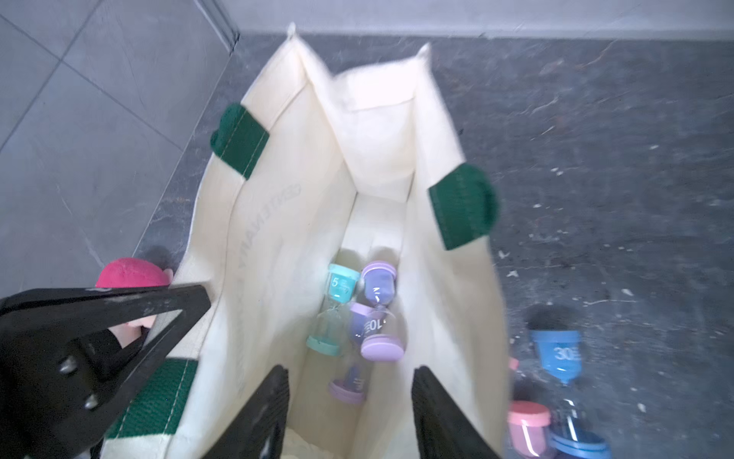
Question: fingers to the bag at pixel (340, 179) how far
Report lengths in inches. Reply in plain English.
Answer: Around 9.6 inches to the bag.

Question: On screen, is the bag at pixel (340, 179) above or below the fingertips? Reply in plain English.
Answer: In the photo, the bag at pixel (340, 179) is above the fingertips.

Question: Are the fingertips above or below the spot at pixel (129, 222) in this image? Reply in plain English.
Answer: The fingertips appear below the spot at pixel (129, 222) in the image.

